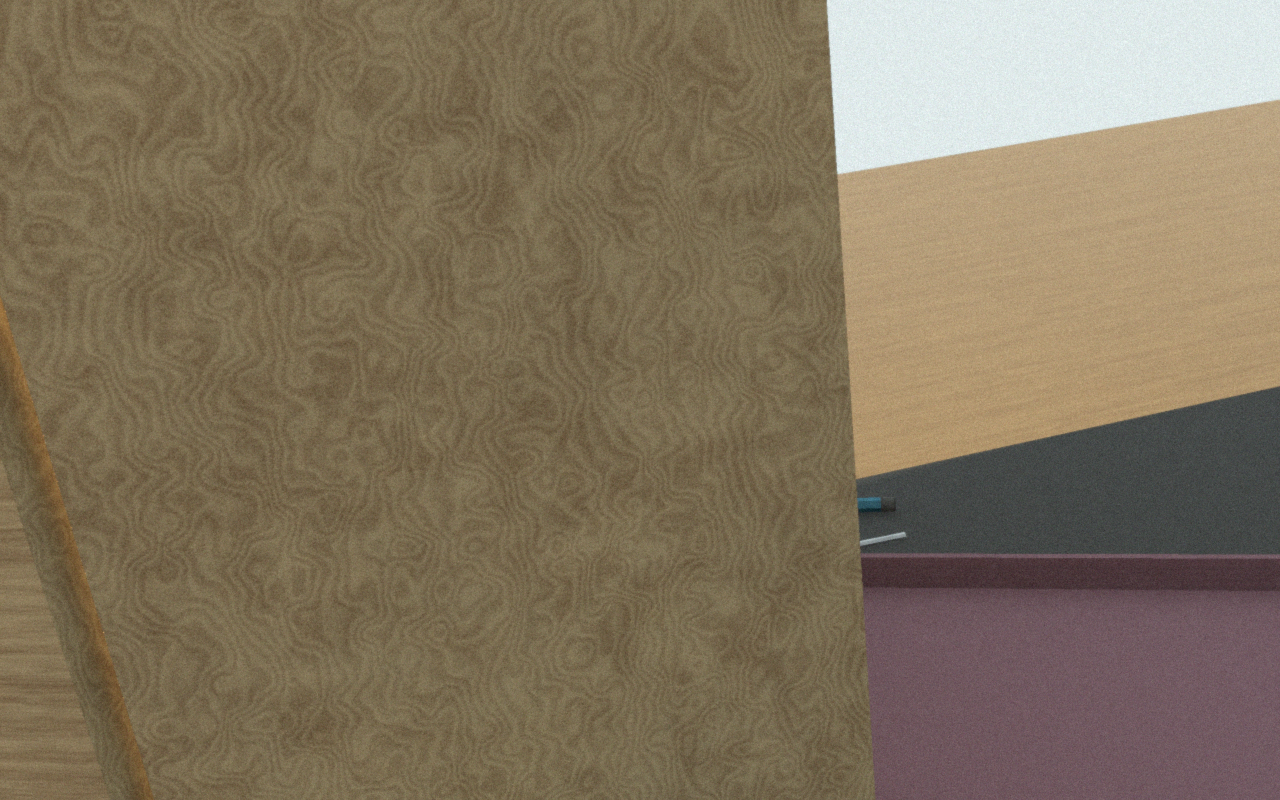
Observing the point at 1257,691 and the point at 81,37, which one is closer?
the point at 81,37

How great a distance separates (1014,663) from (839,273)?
1.185ft

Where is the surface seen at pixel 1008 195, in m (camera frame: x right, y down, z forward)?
(1.360, -0.755, 4.679)

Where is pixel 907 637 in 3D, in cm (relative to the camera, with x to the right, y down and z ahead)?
(13.8, 12.2, 65.4)

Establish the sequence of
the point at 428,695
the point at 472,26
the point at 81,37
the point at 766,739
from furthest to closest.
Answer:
1. the point at 766,739
2. the point at 428,695
3. the point at 472,26
4. the point at 81,37

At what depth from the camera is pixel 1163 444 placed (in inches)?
33.07

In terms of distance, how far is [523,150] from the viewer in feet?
0.944

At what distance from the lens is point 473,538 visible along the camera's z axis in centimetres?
31.2

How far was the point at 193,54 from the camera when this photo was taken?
0.257 metres

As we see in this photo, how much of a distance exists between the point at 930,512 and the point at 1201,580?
0.561ft

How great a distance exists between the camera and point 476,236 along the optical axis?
0.290 meters

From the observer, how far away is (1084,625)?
0.645 metres

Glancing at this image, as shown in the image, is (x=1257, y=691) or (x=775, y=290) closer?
(x=775, y=290)

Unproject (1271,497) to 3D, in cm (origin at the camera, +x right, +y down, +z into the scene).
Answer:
(37.6, 5.8, 75.5)

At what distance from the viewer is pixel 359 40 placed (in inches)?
10.55

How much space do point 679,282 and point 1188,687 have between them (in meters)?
0.403

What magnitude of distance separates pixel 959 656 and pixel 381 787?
384 millimetres

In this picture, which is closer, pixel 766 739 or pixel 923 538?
pixel 766 739

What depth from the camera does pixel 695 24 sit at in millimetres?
294

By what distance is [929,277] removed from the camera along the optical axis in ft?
12.533

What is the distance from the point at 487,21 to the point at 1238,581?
1.779 feet

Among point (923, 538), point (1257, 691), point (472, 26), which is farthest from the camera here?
point (923, 538)

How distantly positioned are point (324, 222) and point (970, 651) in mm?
459
